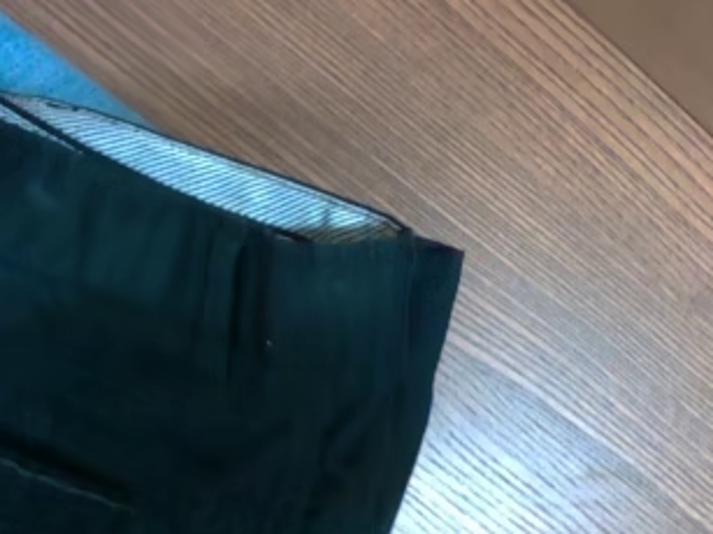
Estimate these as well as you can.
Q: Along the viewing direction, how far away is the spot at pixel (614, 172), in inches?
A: about 15 in
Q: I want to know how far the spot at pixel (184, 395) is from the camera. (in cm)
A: about 26 cm
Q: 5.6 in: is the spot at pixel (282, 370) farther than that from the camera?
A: yes
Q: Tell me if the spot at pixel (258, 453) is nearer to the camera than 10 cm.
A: no
